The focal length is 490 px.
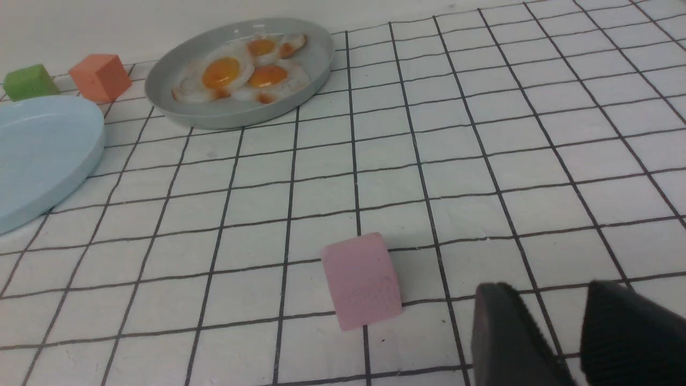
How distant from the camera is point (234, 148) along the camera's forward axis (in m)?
0.408

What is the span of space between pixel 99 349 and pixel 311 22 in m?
0.375

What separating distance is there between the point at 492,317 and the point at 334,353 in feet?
0.577

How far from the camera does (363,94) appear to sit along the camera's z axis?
43.9 centimetres

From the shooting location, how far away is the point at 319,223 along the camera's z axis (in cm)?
33.0

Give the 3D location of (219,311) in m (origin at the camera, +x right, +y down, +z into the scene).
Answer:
(-0.079, 0.065, 0.288)

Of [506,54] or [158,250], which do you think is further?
[506,54]

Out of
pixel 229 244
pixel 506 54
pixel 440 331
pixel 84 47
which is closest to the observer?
pixel 440 331

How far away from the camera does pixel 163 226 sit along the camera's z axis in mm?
350

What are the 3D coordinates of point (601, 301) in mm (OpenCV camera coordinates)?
(51, 21, 101)

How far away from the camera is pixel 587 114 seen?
1.202 ft

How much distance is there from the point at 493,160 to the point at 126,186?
0.286 meters

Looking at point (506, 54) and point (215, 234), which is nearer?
point (215, 234)

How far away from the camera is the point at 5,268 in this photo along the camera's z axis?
34.1cm

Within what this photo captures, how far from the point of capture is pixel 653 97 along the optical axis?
14.54 inches

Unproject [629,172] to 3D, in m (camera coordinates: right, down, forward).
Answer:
(0.180, -0.019, 0.317)

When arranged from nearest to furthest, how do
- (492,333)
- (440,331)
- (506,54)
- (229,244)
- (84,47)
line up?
(492,333)
(440,331)
(229,244)
(506,54)
(84,47)

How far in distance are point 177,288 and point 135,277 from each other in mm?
34

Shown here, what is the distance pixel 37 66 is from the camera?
0.488 m

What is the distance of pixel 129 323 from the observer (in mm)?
292

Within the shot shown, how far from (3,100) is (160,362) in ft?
1.393

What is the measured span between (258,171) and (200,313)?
0.129 metres

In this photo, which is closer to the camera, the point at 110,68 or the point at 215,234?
the point at 215,234
